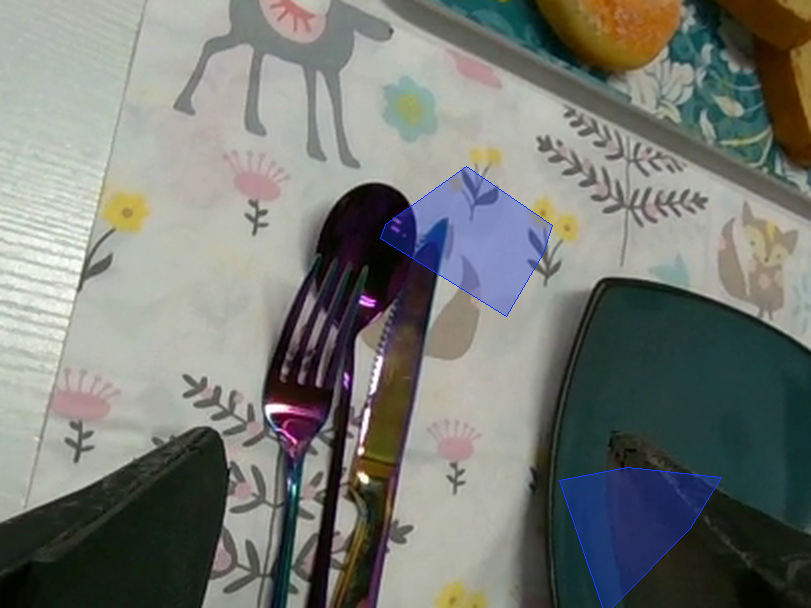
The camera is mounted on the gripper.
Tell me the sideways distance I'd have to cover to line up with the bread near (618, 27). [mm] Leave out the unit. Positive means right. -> 83
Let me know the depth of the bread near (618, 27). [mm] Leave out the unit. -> 351
